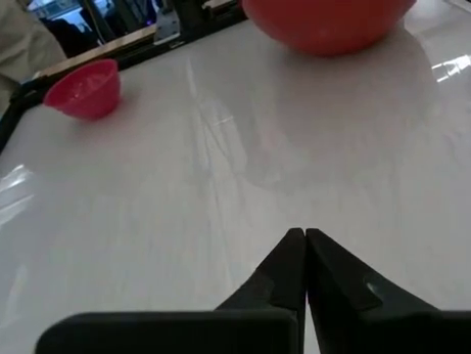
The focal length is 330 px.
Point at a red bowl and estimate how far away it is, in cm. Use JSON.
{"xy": [73, 100], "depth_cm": 45.6}
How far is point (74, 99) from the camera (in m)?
0.456
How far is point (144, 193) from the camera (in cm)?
35.5
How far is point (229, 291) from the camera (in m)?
0.253
